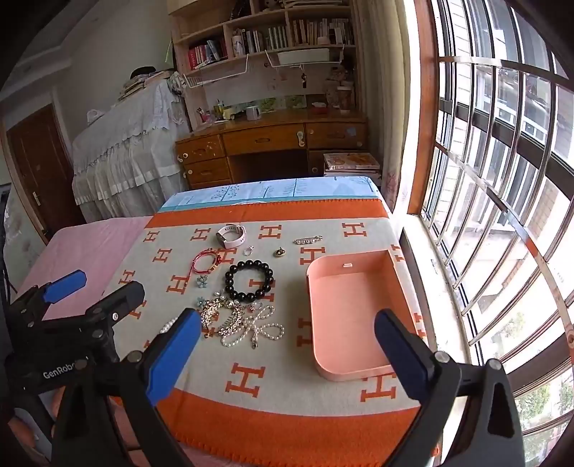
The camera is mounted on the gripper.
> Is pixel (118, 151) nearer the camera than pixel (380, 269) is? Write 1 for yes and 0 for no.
0
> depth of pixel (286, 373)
Approximately 25.3 cm
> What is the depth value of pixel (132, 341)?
Approximately 29.9 cm
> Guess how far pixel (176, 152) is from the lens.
Approximately 130.8 cm
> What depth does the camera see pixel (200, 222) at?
Approximately 53.7 cm
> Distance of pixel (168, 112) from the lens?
Approximately 115.1 cm
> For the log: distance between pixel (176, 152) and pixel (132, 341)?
Approximately 140.7 cm
